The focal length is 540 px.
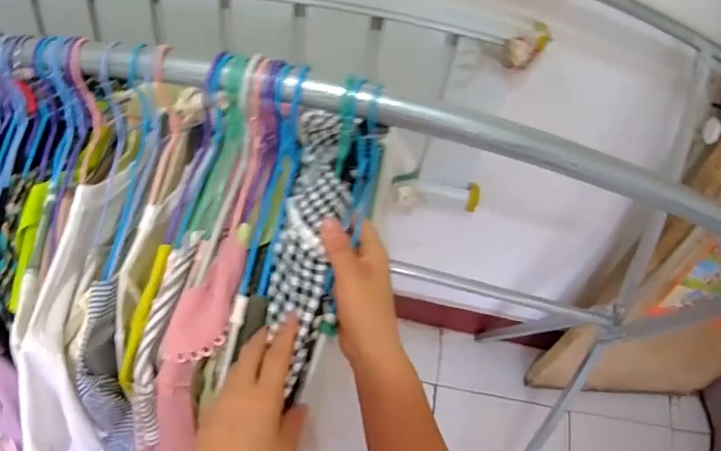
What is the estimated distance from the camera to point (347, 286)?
439 millimetres

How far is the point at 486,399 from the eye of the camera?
1.522 metres

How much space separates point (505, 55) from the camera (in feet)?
3.155

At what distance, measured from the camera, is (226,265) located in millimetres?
446

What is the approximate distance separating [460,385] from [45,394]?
53.06 inches

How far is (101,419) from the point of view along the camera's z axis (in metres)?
0.453

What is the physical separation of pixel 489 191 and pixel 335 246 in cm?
103.1

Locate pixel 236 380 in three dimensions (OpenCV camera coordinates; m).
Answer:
(-0.094, 0.120, 0.394)

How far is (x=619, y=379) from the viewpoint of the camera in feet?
5.113

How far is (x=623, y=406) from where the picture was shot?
164.4 cm

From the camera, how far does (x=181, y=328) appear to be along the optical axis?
1.369 ft

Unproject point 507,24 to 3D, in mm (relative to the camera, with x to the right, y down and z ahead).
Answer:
(288, -368, 918)

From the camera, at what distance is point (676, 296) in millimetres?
1232

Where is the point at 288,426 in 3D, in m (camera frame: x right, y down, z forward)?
(-0.053, 0.158, 0.399)
